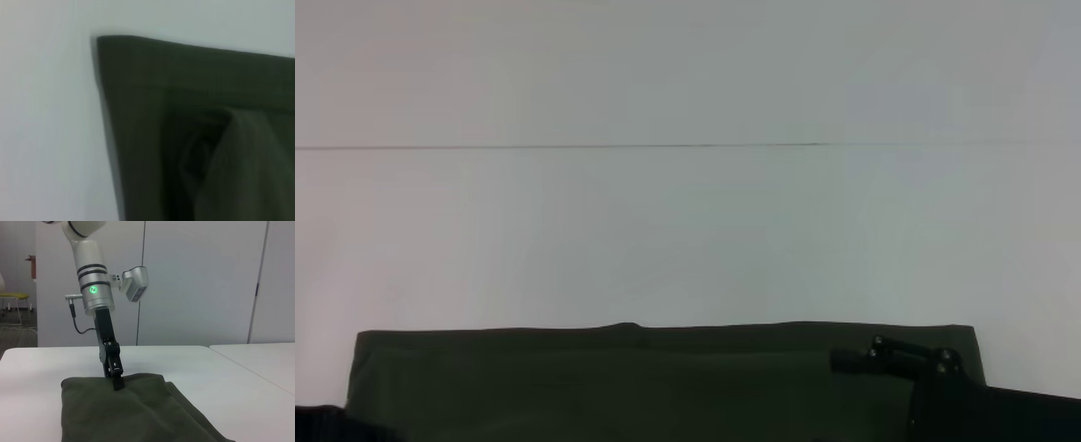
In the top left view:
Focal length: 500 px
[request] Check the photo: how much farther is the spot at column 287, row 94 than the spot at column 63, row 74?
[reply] 0.057 m.
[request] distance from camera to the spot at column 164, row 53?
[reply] 0.209 m.
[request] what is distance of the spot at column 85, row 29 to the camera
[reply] 0.193 m.
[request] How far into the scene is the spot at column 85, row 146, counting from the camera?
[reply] 0.184 m.
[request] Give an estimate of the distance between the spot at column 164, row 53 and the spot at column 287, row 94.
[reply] 0.070 m.
